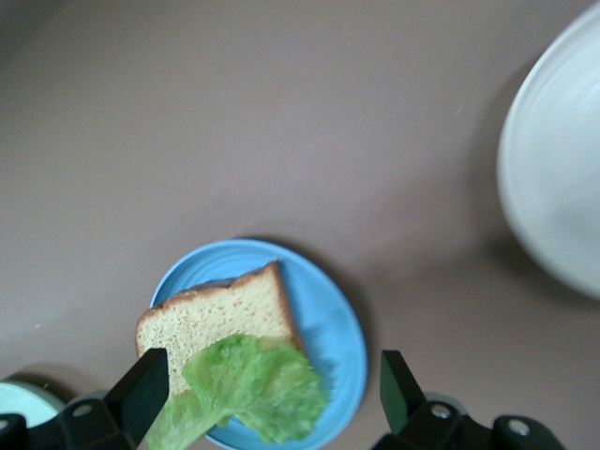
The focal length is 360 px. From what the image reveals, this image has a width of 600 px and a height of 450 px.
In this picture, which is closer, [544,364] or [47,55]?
[544,364]

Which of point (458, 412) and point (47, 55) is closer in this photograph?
point (458, 412)

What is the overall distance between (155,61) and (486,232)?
315 mm

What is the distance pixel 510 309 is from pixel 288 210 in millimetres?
192

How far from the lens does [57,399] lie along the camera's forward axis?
411mm

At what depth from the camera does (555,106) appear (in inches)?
9.46

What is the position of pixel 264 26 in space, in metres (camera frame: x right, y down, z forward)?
(-0.031, -0.163, 0.293)

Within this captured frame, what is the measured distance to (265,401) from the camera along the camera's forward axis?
0.992ft

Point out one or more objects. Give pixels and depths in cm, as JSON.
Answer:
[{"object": "plate", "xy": [327, 320], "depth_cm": 30.8}]

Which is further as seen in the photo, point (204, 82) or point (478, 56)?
point (204, 82)

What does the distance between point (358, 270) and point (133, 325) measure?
24.2 cm

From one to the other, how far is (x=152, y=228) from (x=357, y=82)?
23.1cm

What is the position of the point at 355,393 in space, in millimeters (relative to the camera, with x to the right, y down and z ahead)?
(44, 136, 295)

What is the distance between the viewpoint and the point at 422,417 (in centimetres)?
10.2

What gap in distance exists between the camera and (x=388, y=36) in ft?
0.887

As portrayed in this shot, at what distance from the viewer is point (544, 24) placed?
0.798 ft

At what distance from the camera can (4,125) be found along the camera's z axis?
37.8 cm

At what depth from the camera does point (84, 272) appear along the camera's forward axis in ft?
1.246
